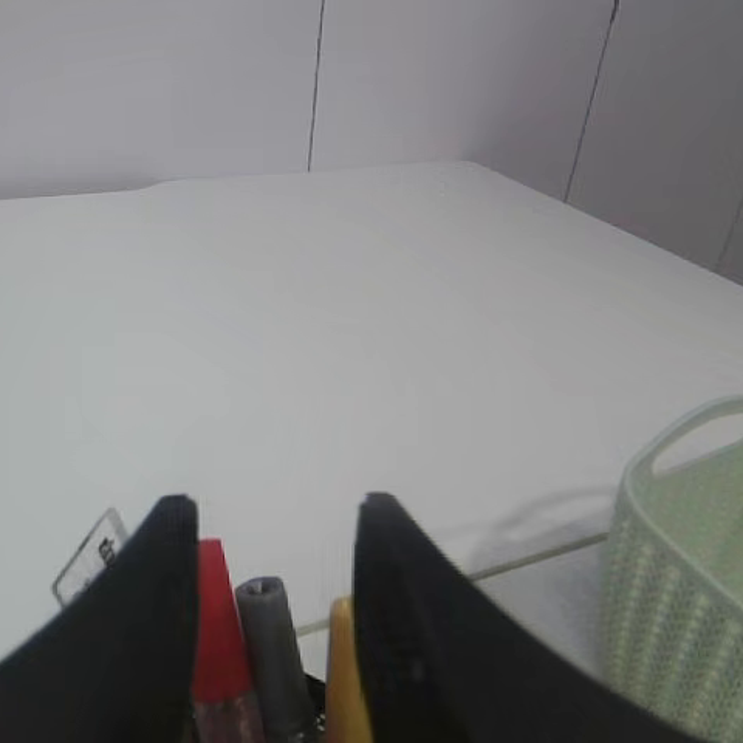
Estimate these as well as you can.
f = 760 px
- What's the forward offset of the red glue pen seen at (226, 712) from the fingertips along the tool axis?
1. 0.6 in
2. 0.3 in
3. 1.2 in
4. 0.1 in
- 3. 1.2 in
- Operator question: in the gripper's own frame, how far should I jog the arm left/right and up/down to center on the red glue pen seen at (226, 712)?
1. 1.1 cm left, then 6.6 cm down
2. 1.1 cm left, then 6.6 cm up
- 1. 1.1 cm left, then 6.6 cm down
